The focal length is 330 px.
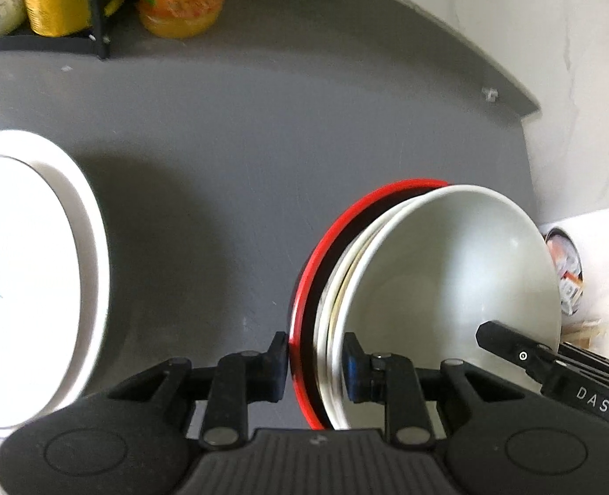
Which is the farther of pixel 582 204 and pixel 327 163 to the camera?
pixel 582 204

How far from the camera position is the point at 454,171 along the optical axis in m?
0.35

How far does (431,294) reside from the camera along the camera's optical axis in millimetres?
191

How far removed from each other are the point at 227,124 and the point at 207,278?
126 mm

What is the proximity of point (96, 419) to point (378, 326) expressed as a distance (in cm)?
15.8

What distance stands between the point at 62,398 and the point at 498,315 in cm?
27.3

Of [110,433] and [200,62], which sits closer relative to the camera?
[110,433]

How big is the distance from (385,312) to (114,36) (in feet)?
1.10

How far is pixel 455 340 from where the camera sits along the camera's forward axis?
189mm

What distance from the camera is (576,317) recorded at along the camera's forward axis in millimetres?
706

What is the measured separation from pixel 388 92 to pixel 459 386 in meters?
0.34

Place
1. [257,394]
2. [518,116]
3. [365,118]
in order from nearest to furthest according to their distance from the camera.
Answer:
[257,394]
[365,118]
[518,116]

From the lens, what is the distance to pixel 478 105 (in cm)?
40.5

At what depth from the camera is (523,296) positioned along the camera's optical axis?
164 millimetres

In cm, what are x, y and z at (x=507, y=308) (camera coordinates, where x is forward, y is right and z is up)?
(17.2, 12.6, -3.7)

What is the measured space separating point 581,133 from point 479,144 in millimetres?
321

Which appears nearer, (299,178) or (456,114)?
(299,178)

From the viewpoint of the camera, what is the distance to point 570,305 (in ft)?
1.99

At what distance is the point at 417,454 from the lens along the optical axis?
0.05 metres

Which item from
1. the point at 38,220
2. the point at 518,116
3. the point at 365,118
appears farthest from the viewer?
the point at 518,116

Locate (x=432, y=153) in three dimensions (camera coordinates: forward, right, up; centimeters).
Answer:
(33.8, 14.2, 10.7)

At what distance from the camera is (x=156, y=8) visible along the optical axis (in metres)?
0.20

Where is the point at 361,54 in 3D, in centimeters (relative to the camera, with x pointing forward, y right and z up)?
(32.7, 6.4, 22.3)
